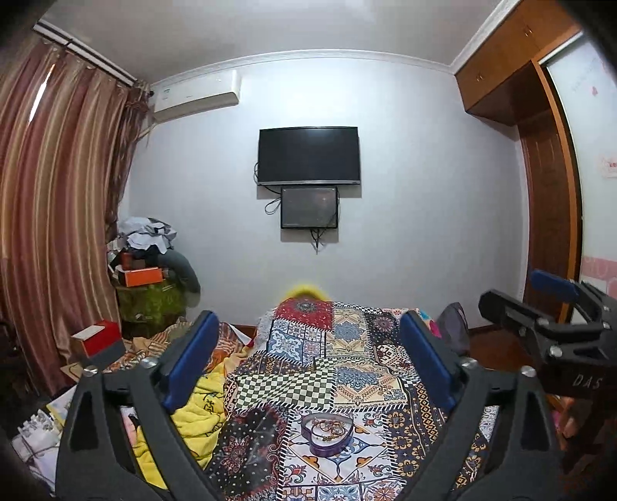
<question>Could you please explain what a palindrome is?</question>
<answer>A palindrome is a word or phrase that reads the same forwards and backwards, such as "level".</answer>
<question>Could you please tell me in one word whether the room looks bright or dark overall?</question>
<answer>Bright</answer>
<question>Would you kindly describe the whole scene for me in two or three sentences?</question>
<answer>This is a bedroom with pale walls, where a bed covered in colourful patterned fabric sits in front of two dark screens mounted one above the other. Striped curtains hang on the left beside a cluttered corner, and brown wooden cabinetry stands on the right. Dark mechanical arms with blue pads reach into the view from the bottom and the right.</answer>
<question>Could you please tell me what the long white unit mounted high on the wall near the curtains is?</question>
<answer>An air conditioner</answer>
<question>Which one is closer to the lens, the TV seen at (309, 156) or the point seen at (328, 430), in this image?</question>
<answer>The point seen at (328, 430).</answer>
